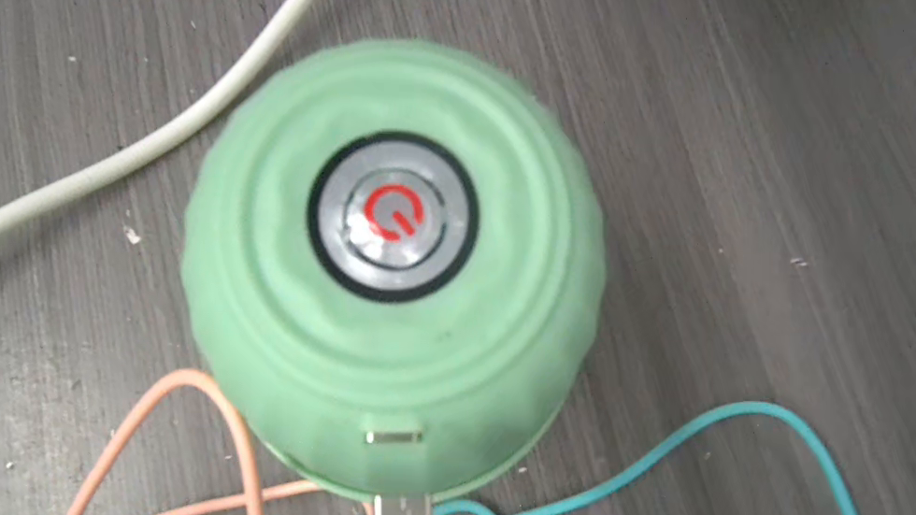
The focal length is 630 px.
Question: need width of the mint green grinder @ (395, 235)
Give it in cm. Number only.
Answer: 7.3

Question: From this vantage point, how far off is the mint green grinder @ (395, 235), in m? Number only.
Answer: 0.103

